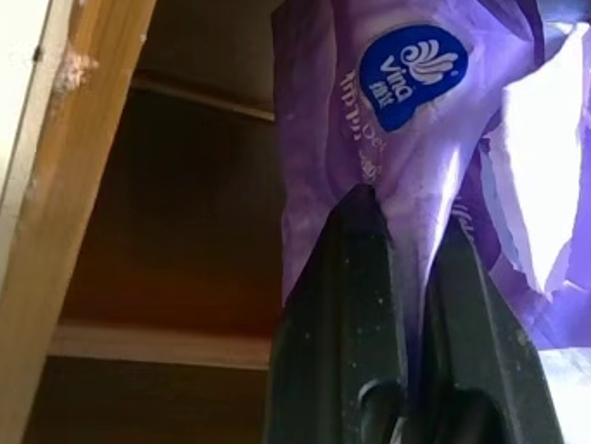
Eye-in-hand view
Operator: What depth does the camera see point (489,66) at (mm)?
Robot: Point (489,66) sits about 95 mm away.
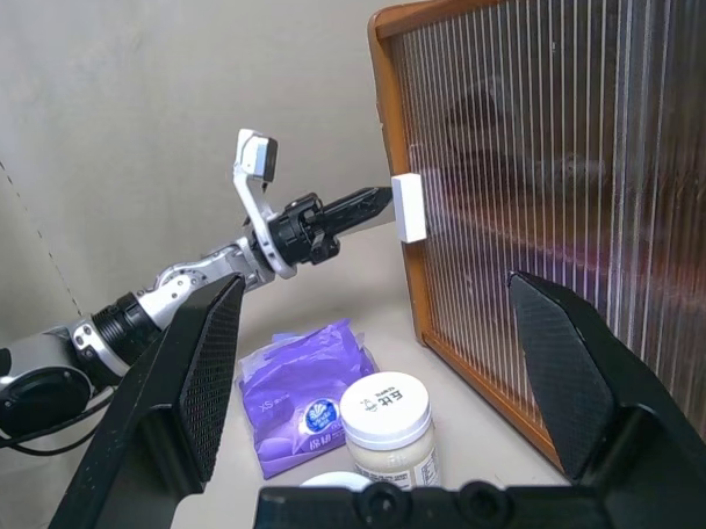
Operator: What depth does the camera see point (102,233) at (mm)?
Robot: Point (102,233) sits about 798 mm away.
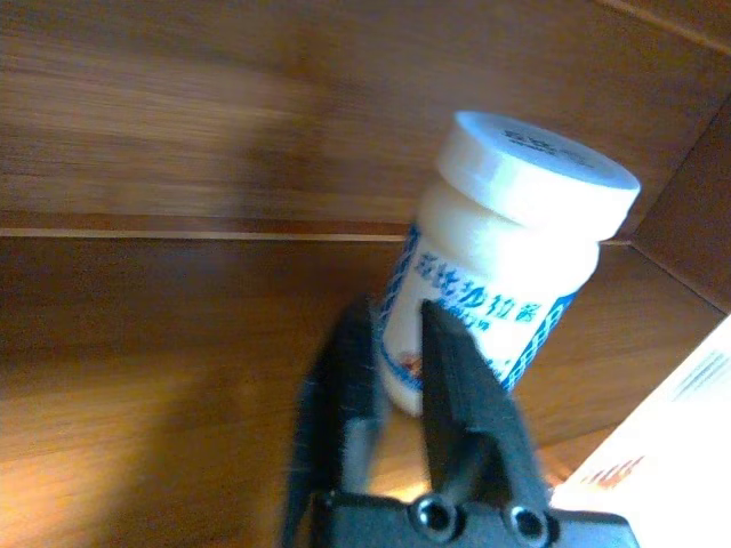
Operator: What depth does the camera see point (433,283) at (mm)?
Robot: Point (433,283) sits about 137 mm away.
